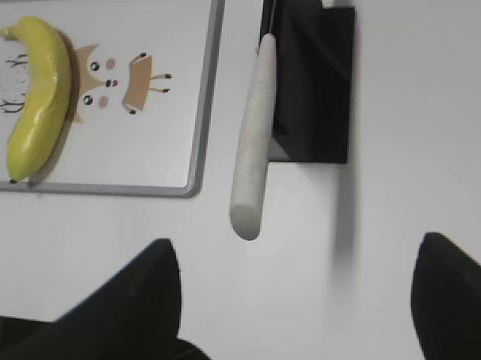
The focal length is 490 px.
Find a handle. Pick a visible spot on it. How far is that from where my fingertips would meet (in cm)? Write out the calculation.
Where the fingertips would meet: pixel (297, 275), depth ≈ 12.1 cm
Handle: pixel (251, 168), depth ≈ 28.3 cm
Forward = object depth - fingertip depth = 28.3 - 12.1 = 16.2 cm
Right of the fingertips ≈ -2.8 cm
Down from the fingertips ≈ -2.8 cm
Straight-line distance = sqrt(forward^2 + right^2 + down^2) = sqrt(16.2^2 + (-2.8)^2 + (-2.8)^2) = 16.7 cm
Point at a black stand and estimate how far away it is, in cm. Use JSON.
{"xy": [315, 36], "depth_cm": 37.9}
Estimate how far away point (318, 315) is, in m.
0.399
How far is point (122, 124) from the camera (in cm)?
47.5
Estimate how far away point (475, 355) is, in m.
0.085
